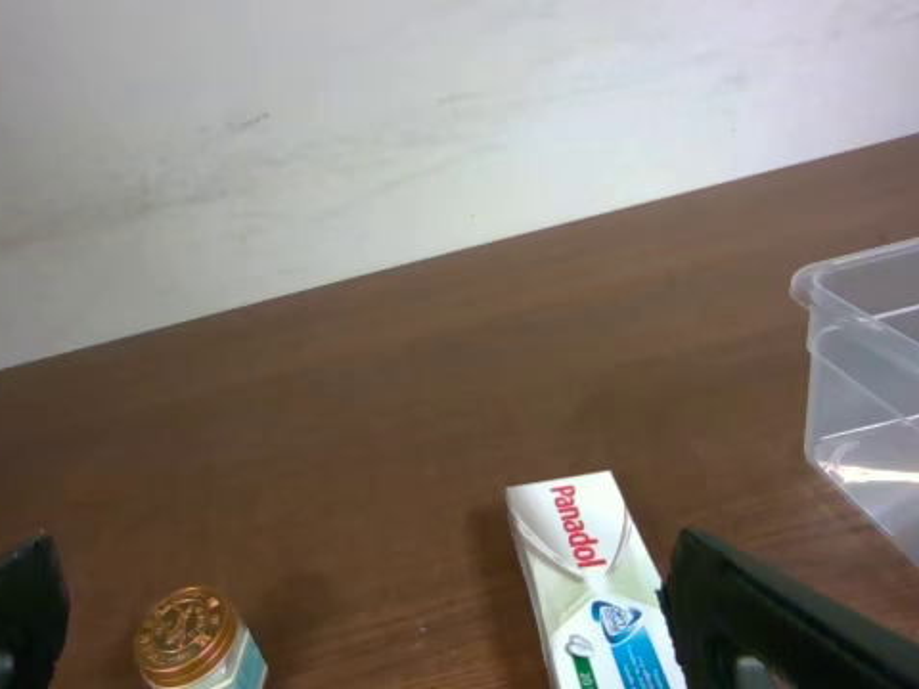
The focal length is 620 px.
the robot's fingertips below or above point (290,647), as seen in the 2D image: above
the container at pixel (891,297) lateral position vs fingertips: right: 0.234 meters
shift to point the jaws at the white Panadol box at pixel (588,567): right: 0.088 meters, then down: 0.118 meters
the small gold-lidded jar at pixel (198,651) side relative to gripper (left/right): left
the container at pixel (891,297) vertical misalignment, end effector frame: down: 0.030 meters
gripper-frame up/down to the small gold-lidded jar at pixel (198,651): down: 0.131 meters
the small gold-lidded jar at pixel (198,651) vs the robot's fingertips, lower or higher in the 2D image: lower
